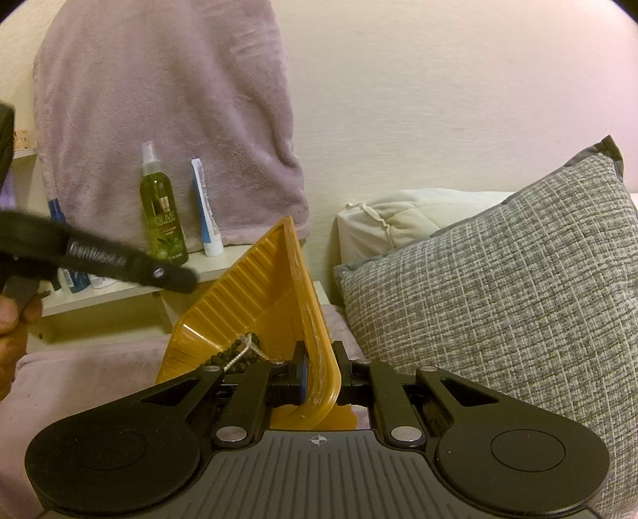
| the grey woven cushion at [499, 280] depth | 22.6 cm |
| the olive spray bottle at [162, 212] camera depth | 34.8 cm |
| depth reading for the mauve towel at [168, 100] | 31.9 cm |
| depth order pixel [541, 359] vs the yellow ribbed tray at [255, 300] - farther | The yellow ribbed tray at [255, 300] |
| viewer distance to the blue-white tube at [205, 212] | 36.6 cm |
| measured depth of the shelf at [120, 296] | 34.0 cm |
| farther from lens, the cream pillow at [399, 216] or pixel [388, 113] | Pixel [388, 113] |
